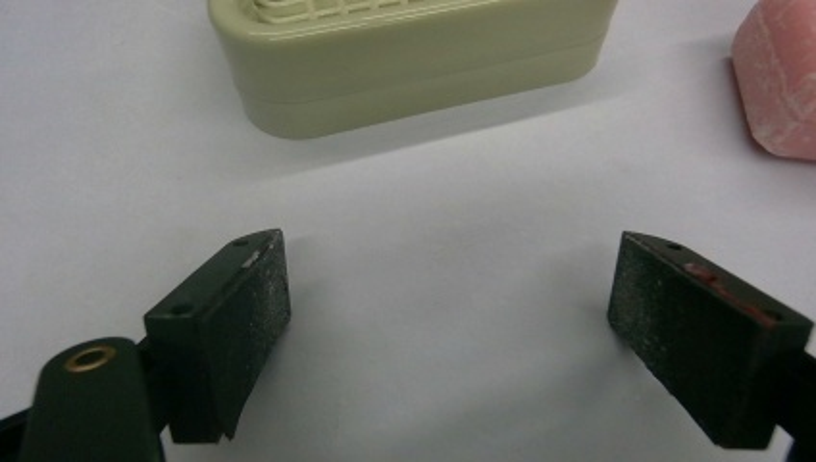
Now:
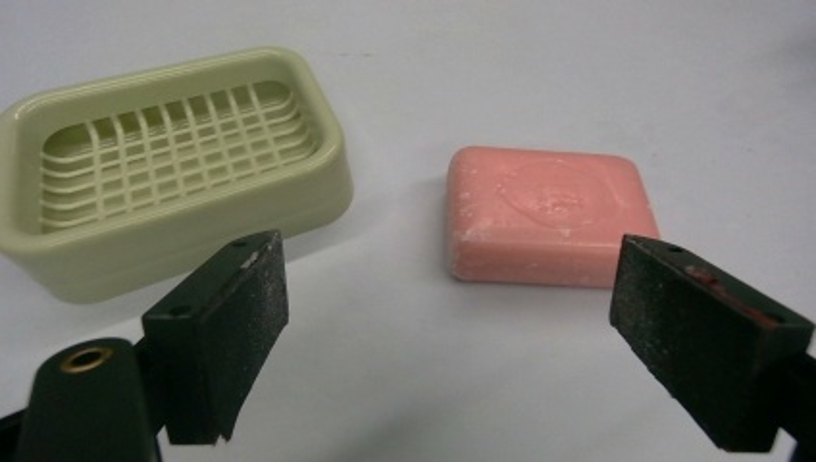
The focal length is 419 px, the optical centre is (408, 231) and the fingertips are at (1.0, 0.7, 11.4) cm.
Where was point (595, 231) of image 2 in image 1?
out of view
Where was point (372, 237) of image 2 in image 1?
[634, 100]
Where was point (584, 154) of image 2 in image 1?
out of view
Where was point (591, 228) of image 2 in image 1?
out of view
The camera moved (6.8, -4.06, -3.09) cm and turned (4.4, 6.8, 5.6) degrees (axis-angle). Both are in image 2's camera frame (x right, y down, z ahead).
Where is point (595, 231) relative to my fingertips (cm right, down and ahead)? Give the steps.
Same point in image 1: out of view, so can't triangulate
Estimated depth ≈ 14.8 cm
Right of the camera = (x − centre x) × depth / focal length = (595 − 408) × 14.8 / 419 = 6.6 cm
Down from the camera = (y − centre y) × depth / focal length = (231 − 231) × 14.8 / 419 = 0.0 cm
From the fingertips = (right, down, depth) − fingertips = (6.6, 0.0, 14.8) − (1.0, 0.7, 11.4) = (5.6, -0.7, 3.4) cm
Between the fingers? no
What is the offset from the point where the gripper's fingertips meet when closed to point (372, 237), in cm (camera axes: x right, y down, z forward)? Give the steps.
Same point in image 1: (634, 100)
Lens distortion: small
Without the rotation = (634, 100) rotated by (-4.4, -6.8, -5.6) degrees = (558, 123)
Shift in x = 558 − 372 = 186 px
Pixels from centre = 558 − 408 = 150 px
Depth = (focal length × move right − pixels from centre × move ahead) / shift = (419 × 6.8 − 150 × (-3.09)) / 186 = (2849.2 − (-463.5)) / 186 = 3312.7 / 186 = 17.8 cm
Right of the camera = (x − centre x) × depth / focal length = (372 − 408) × 17.8 / 419 = -1.5 cm
Down from the camera = (y − centre y) × depth / focal length = (237 − 231) × 17.8 / 419 = 0.3 cm
From the fingertips = (right, down, depth) − fingertips = (-1.5, 0.3, 17.8) − (1.0, 0.7, 11.4) = (-2.5, -0.4, 6.4) cm
Between the fingers? no
